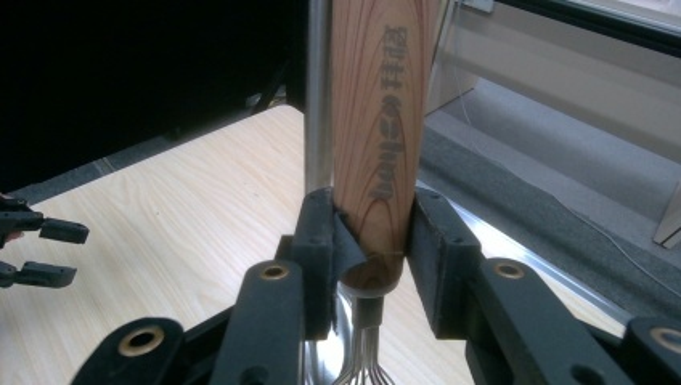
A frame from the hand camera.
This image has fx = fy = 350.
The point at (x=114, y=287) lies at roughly 16.5 in from the camera.
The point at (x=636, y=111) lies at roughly 49.9 in from the camera.
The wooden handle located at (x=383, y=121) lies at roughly 3.3 in from the camera.
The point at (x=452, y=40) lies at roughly 65.8 in from the camera.
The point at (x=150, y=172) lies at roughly 22.2 in from the camera.
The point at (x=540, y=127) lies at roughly 77.8 in from the camera.
